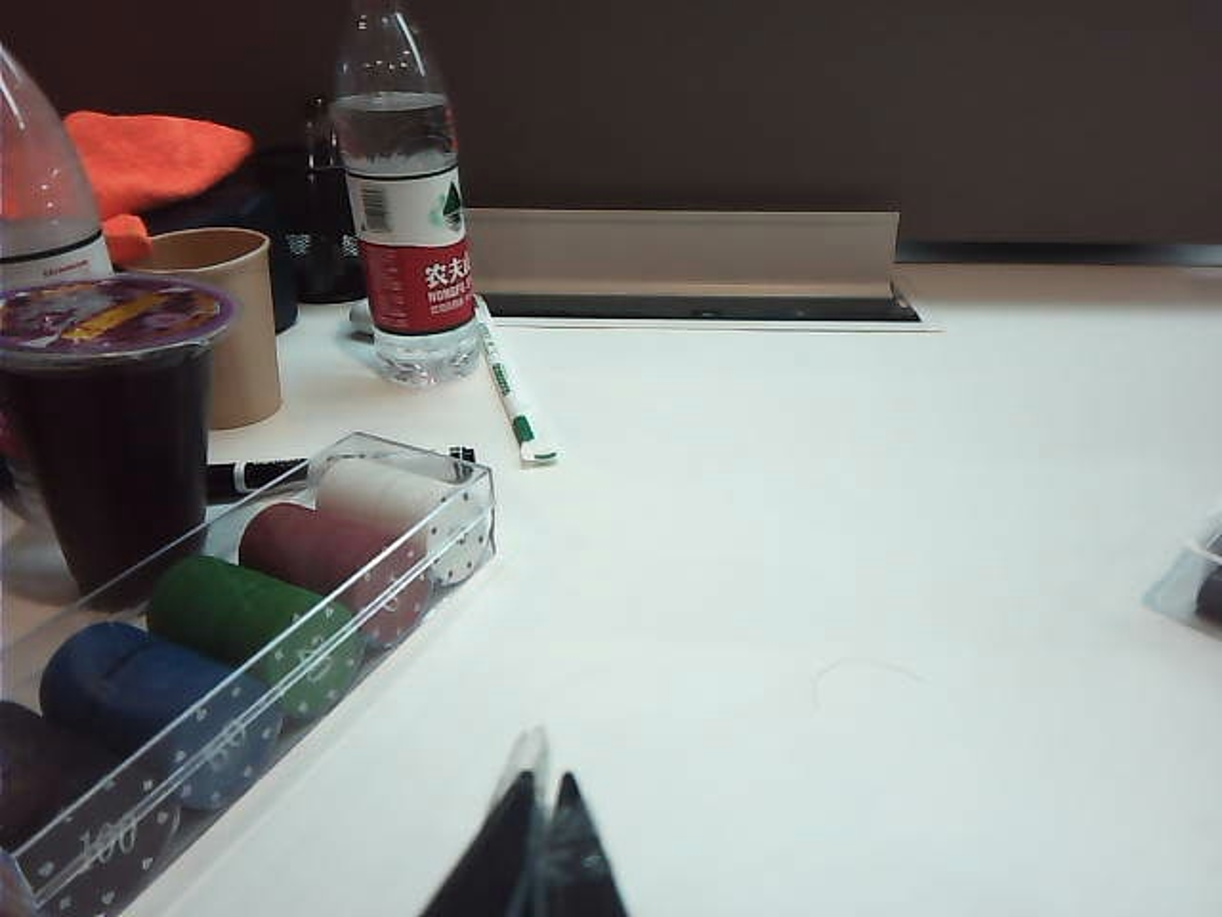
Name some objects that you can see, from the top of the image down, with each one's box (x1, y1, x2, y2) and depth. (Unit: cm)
1. plastic water bottle: [330, 0, 479, 386]; 45.0 cm
2. plastic water bottle: [0, 44, 113, 288]; 34.0 cm
3. orange cloth: [65, 111, 252, 264]; 54.5 cm
4. brown paper cup: [126, 227, 283, 430]; 46.8 cm
5. dark purple sealed cup: [0, 275, 235, 608]; 29.5 cm
6. white green marker: [475, 296, 559, 464]; 45.1 cm
7. clear plastic box: [0, 434, 495, 917]; 22.9 cm
8. black marker: [206, 458, 309, 504]; 41.0 cm
9. white cylinder: [315, 458, 491, 585]; 34.7 cm
10. green cylinder: [147, 556, 365, 718]; 29.2 cm
11. blue cylinder: [40, 623, 283, 810]; 26.1 cm

